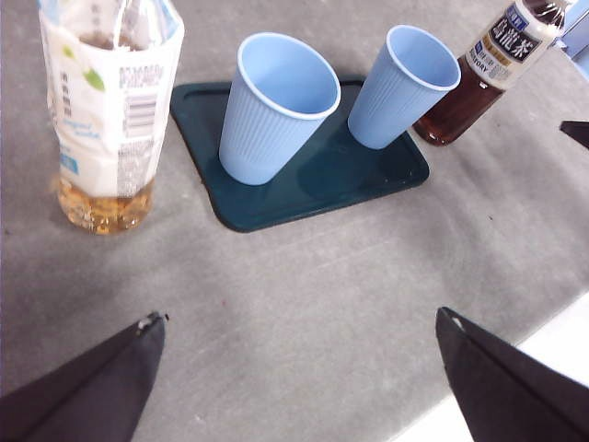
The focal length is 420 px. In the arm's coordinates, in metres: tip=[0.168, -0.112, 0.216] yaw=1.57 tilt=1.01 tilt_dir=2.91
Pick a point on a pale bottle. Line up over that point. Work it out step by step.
Pale bottle: at (111, 110)
Where the gripper would land: (198, 430)
Gap right in the picture ≈ -0.082 m
Gap up in the picture ≈ 0.117 m
Picture right, in the arm's axes = (cos(yaw), sin(yaw)) = (cos(1.57), sin(1.57)) = (0.001, 1.000)
Picture up, in the arm's axes = (-sin(yaw), cos(yaw)) = (-1.000, 0.001)
Move = gap right × picture right + gap up × picture up = -0.082 × (0.001, 1.000) + 0.117 × (-1.000, 0.001) = (-0.117, -0.082) m
Goal = tip + move = (0.168, -0.112) + (-0.117, -0.082) = (0.051, -0.194) m
Length of the move = √((-0.117)² + (-0.082)²) = 0.143 m
Lined up to begin with (within 0.02 m)? 0.143 ≥ 0.02, so no
